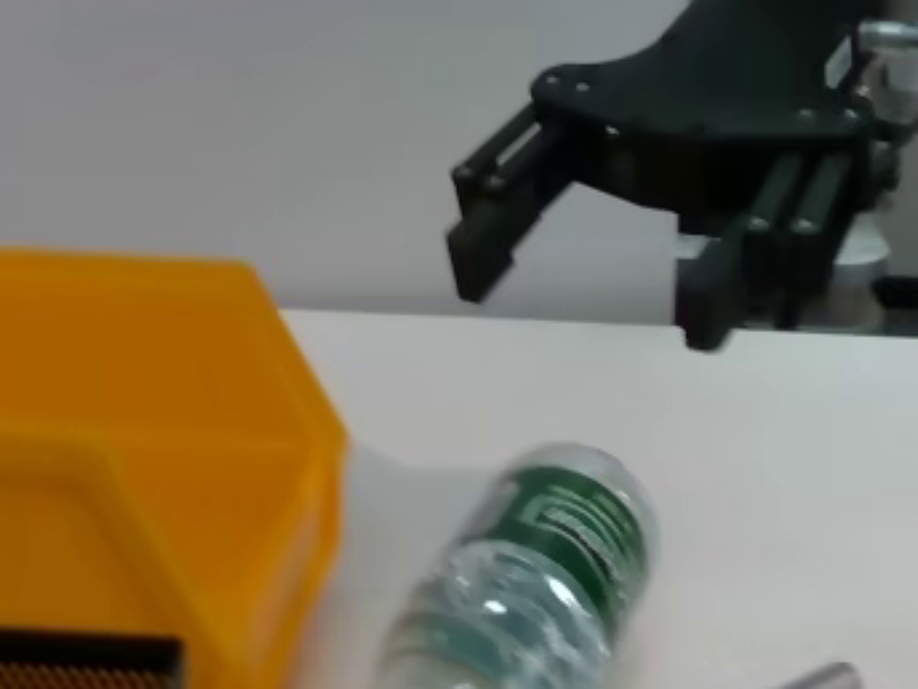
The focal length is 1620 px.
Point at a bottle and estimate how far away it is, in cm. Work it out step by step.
Location: (497, 655)
Edges: (430, 575), (612, 652)
Apparent span = √((612 - 430)² + (652 - 575)²) = 198 px
True span ≈ 5.9 cm
Depth = focal length · true span / apparent span = 1620 · 5.9 / 198 = 48.3 cm
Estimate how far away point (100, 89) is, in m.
0.84
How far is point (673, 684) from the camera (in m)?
0.51
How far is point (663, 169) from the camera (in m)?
0.38
